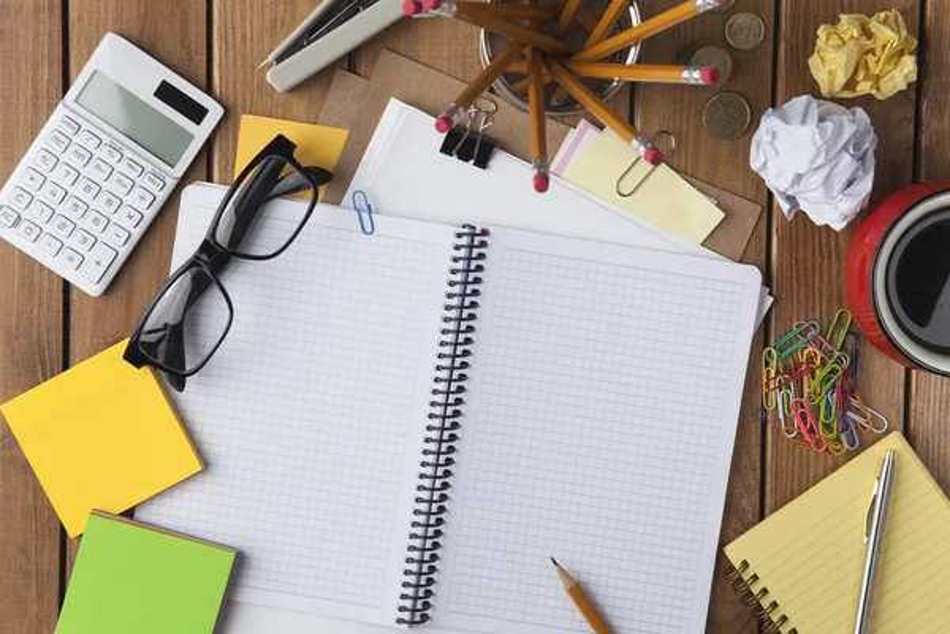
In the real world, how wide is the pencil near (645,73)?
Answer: 8 millimetres
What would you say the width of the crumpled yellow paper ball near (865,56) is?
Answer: 55 millimetres
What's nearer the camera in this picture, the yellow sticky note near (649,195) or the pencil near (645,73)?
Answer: the pencil
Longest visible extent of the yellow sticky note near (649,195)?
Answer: 81 millimetres
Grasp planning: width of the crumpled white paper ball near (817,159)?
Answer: 68 millimetres
